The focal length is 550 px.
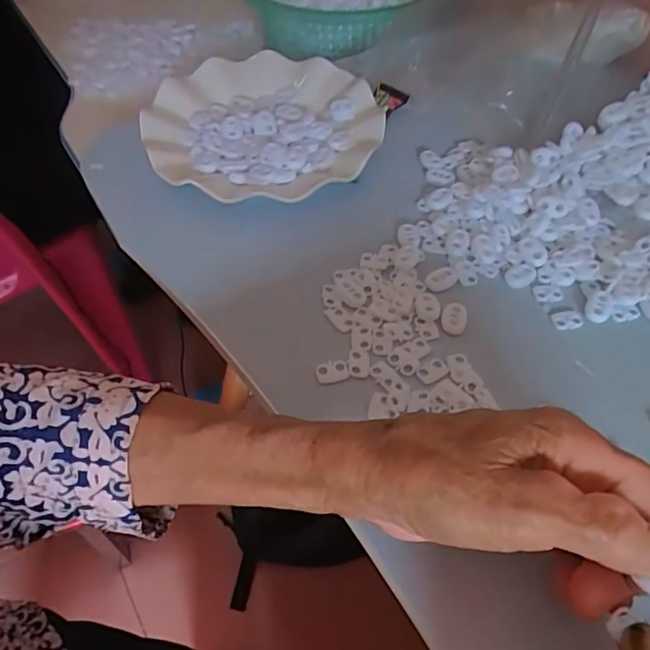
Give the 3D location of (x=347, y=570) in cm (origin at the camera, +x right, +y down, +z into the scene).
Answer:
(3.7, 41.0, 92.5)

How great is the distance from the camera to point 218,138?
0.422 metres

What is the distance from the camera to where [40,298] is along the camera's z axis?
0.859 m

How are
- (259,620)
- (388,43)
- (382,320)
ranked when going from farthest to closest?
(259,620) → (388,43) → (382,320)

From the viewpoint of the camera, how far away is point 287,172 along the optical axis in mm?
401

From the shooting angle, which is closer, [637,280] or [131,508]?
[131,508]

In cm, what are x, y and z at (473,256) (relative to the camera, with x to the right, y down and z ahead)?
(9.9, -4.6, 37.0)

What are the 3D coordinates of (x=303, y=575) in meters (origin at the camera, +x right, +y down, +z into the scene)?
(-0.036, 0.423, 0.937)

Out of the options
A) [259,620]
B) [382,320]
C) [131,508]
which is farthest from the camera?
[259,620]

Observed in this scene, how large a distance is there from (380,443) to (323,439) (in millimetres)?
23

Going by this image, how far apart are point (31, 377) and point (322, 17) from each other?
0.464 meters

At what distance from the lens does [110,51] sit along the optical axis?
707 mm

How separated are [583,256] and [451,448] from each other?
22.8 centimetres

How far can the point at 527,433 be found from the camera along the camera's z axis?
0.198 m

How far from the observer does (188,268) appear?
455 mm

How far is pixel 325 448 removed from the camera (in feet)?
0.695

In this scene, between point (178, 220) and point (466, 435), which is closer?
point (466, 435)

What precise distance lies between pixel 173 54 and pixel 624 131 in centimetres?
53.1

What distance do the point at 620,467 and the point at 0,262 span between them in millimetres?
775

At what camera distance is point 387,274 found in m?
0.361

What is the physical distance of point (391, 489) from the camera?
196 millimetres

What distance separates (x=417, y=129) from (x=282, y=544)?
2.379 ft
